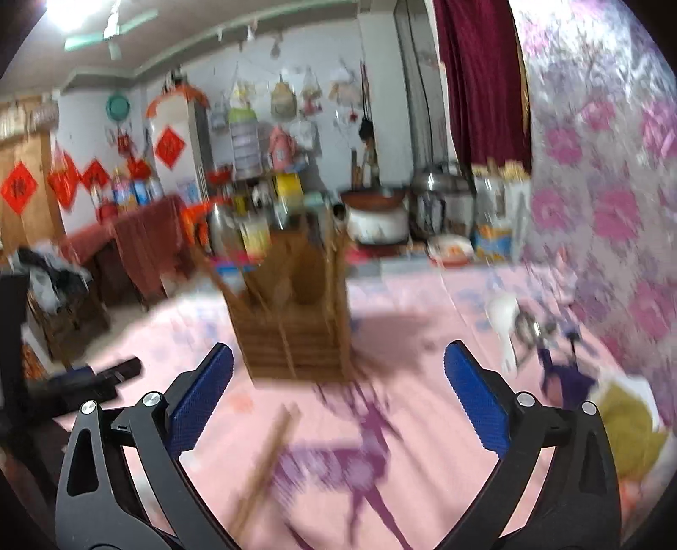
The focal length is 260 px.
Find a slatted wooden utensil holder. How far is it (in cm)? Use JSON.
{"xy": [290, 317], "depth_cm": 29.1}
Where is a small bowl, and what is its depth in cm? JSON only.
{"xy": [447, 251], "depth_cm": 64.1}
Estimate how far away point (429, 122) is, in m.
1.860
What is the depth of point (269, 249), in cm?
33.3
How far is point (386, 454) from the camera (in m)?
0.213
